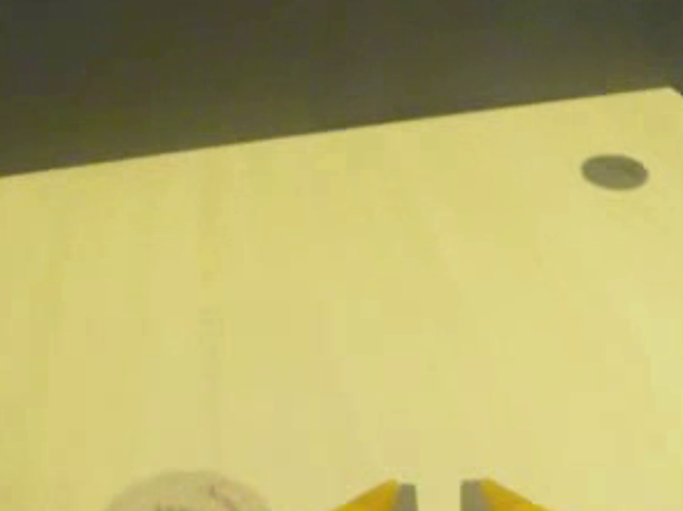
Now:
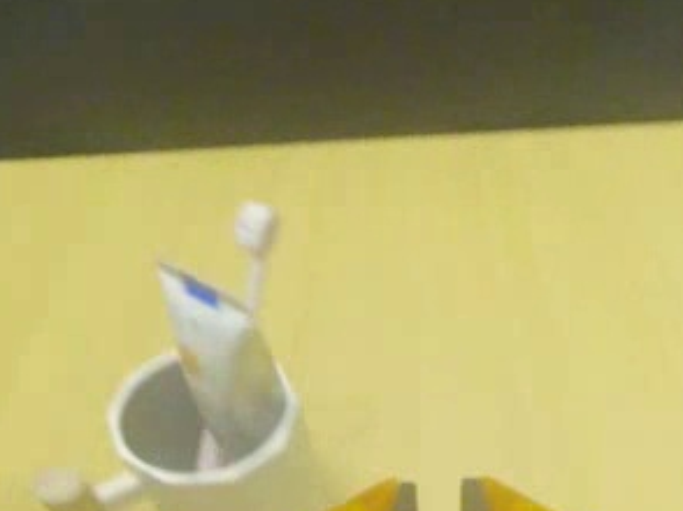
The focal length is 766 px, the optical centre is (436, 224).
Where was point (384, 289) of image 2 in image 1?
[286, 283]
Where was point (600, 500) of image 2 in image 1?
[554, 462]
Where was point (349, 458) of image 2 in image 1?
[289, 455]
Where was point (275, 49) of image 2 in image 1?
[141, 55]
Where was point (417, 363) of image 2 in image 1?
[336, 352]
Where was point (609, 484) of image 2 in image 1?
[559, 445]
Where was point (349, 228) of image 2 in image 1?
[238, 228]
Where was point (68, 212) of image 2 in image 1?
out of view
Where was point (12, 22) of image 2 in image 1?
out of view
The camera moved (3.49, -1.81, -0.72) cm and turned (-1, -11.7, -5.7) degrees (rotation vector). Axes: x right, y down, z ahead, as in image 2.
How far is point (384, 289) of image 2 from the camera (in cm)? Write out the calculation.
Match in image 1: (286, 283)
Lens distortion: too large to triangulate
Estimated depth: about 50.1 cm
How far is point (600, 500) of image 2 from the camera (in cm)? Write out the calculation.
Match in image 1: (554, 462)
Lens distortion: too large to triangulate
Estimated depth: about 34.0 cm
